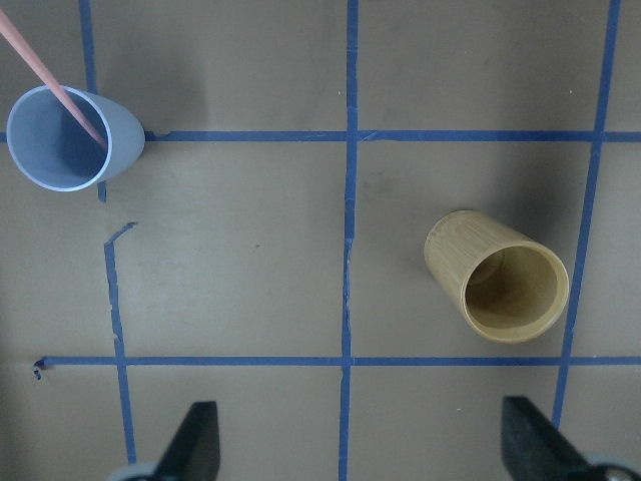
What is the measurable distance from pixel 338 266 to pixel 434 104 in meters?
0.183

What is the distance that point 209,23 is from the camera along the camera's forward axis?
42.4 centimetres

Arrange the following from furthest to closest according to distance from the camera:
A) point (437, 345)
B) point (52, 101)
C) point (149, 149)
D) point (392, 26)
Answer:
1. point (437, 345)
2. point (149, 149)
3. point (392, 26)
4. point (52, 101)

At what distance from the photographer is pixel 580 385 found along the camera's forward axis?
515 millimetres

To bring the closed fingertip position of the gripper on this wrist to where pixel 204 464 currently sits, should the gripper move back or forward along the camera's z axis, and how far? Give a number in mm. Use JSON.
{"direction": "back", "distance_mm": 33}

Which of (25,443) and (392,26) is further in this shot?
(25,443)

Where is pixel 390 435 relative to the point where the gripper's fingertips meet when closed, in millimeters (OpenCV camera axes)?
(65, 164, 369)

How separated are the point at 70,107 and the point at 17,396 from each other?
0.355 m

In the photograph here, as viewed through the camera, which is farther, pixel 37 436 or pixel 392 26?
pixel 37 436

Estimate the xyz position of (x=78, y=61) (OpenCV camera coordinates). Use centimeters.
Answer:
(-22.7, -16.7, 43.2)

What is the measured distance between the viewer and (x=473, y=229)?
0.398 m

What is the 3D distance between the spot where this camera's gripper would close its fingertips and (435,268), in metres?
0.291

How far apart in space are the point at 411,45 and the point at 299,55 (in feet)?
0.337

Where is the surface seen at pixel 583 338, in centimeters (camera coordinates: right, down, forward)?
(28.1, 10.5, 50.1)

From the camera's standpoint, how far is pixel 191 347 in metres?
0.503

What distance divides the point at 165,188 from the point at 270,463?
0.332 metres

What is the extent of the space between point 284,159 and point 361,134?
77mm

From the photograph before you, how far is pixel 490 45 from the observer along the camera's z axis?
428 millimetres

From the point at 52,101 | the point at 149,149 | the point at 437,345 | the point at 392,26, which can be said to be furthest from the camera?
the point at 437,345

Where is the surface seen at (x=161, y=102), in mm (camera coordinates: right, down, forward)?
(-152, -131, 441)

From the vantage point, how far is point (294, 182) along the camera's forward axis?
459 millimetres

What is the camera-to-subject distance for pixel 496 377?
51.2 cm

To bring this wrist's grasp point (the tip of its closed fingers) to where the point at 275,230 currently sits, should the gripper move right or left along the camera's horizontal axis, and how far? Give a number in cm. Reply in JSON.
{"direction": "left", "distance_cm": 5.9}

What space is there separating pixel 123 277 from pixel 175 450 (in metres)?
0.405

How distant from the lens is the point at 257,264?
480mm

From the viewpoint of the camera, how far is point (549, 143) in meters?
0.450

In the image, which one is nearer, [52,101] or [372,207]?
[52,101]
